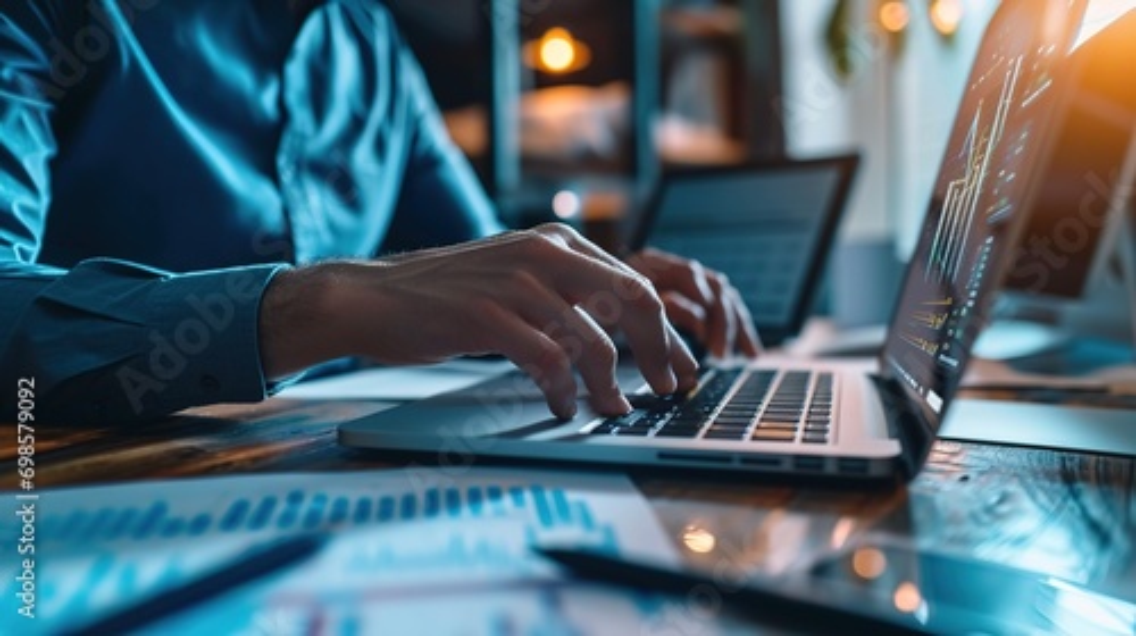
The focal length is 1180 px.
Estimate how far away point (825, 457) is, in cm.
44.6
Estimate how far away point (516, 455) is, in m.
0.48
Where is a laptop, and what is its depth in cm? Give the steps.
Pixel: (755, 230)
Edge pixels: (644, 214), (832, 241)
Size in pixels = √((832 - 644)² + (241 - 214)²) = 190 px
Real size ≈ 16.8 cm
Distance = focal length · real size / size in pixels = 1180 · 16.8 / 190 = 104.3 cm
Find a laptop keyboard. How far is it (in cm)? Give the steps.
Pixel: (737, 409)
Edge pixels: (591, 430), (830, 400)
Size in pixels = √((830 - 591)² + (430 - 400)²) = 241 px
Real size ≈ 11.2 cm
Distance = focal length · real size / size in pixels = 1180 · 11.2 / 241 = 54.8 cm
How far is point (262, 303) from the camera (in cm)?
56.5
